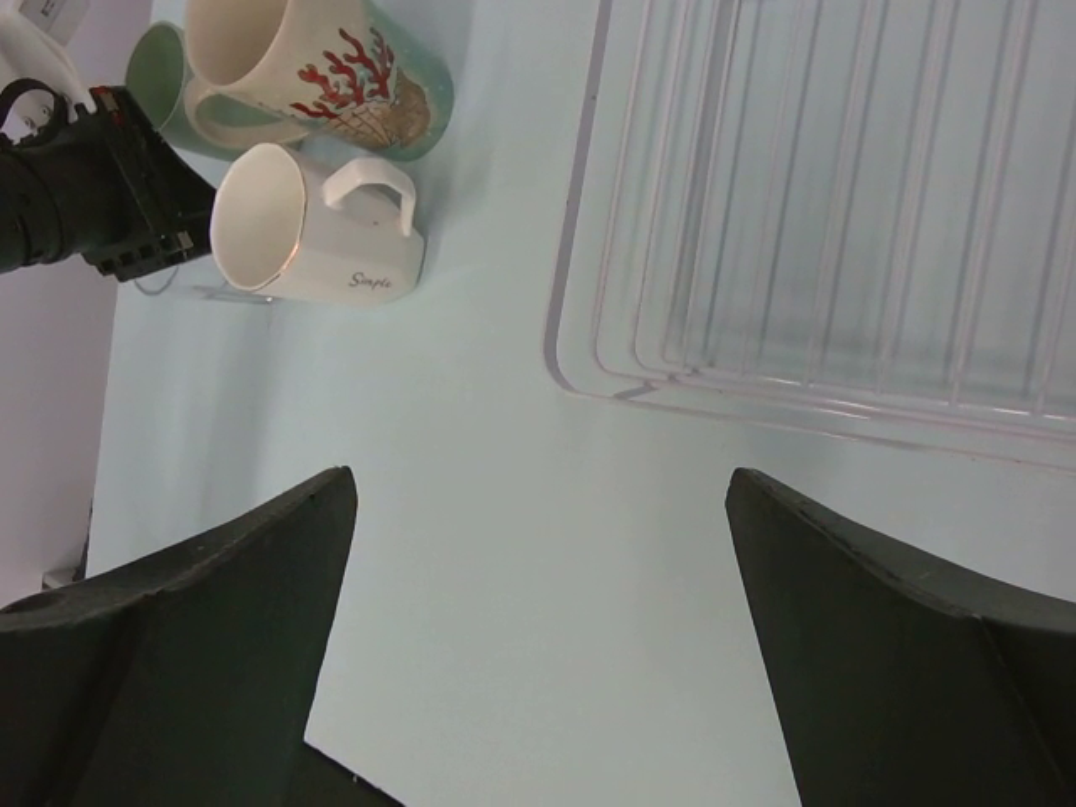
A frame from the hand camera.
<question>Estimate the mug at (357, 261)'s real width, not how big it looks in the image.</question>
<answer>7.5 centimetres.</answer>
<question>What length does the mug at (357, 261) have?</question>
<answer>12.5 centimetres.</answer>
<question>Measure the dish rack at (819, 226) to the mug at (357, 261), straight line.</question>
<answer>25.4 centimetres.</answer>
